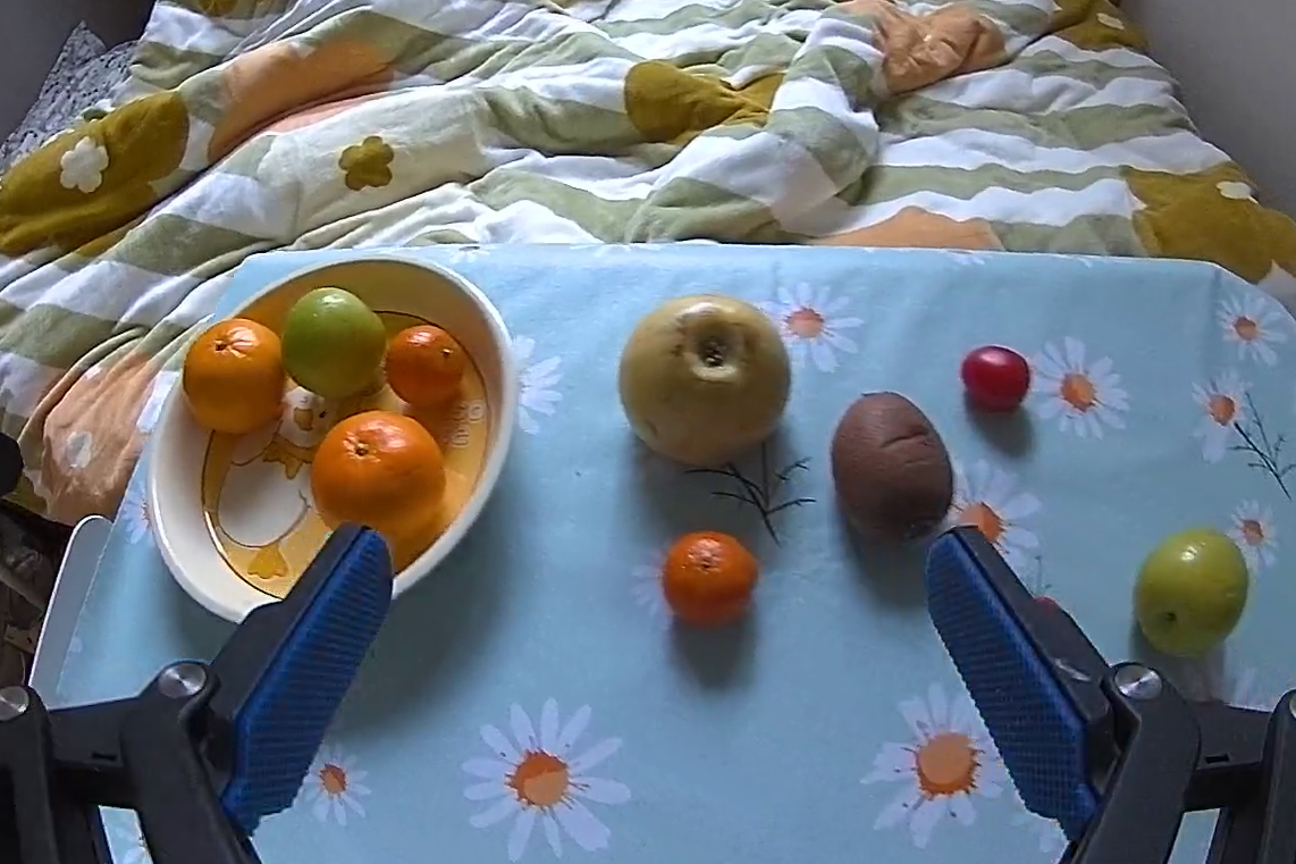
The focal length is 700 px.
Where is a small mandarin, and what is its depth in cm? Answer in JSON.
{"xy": [709, 577], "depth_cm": 24.2}
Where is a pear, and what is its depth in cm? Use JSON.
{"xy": [704, 376], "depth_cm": 26.4}
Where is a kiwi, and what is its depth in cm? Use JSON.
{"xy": [891, 463], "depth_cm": 25.6}
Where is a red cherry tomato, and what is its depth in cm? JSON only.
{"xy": [995, 376], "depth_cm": 29.1}
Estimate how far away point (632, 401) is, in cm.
28.1
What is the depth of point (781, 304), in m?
0.352
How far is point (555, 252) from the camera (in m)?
0.391
